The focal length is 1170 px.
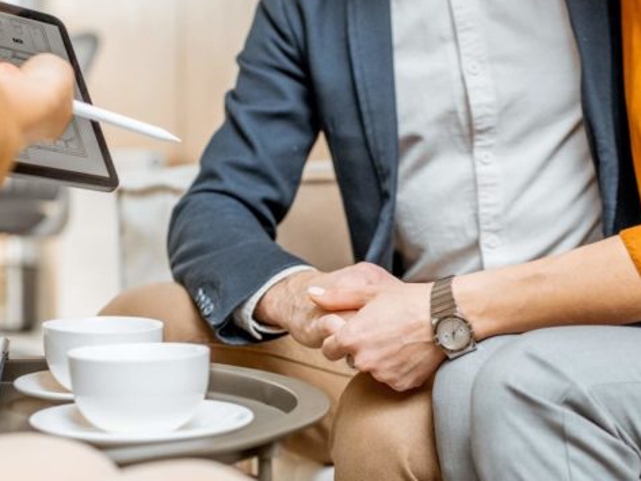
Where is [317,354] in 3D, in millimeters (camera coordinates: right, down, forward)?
(-3, 148, 1511)

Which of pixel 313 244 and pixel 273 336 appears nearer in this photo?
pixel 273 336

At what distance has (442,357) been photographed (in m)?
1.12

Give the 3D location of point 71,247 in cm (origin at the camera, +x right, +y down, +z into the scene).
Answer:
(-103, 3, 491)

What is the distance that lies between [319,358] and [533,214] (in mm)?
329

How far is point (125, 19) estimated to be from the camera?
178 inches

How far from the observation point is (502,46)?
4.96ft

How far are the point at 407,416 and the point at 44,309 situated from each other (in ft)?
14.8

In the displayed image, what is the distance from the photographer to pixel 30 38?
105 cm

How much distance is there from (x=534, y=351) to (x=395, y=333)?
0.57 ft

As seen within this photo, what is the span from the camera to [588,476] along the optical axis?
93 cm

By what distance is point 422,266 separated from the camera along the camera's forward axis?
5.10 ft

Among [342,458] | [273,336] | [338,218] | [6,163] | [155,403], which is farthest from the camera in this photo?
[338,218]

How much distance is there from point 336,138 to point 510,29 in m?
0.27

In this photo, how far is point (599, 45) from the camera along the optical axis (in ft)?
4.74

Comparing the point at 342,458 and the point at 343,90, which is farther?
the point at 343,90

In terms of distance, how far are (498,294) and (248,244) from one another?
0.43m

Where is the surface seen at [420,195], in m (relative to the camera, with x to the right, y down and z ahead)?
(0.13, -0.06, 1.52)

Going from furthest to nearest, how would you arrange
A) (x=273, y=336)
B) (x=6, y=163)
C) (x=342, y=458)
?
1. (x=273, y=336)
2. (x=342, y=458)
3. (x=6, y=163)

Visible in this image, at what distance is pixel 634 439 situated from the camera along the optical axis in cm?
95

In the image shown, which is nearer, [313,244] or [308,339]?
[308,339]

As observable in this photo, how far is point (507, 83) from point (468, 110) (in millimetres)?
60

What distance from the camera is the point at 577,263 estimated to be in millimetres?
1084
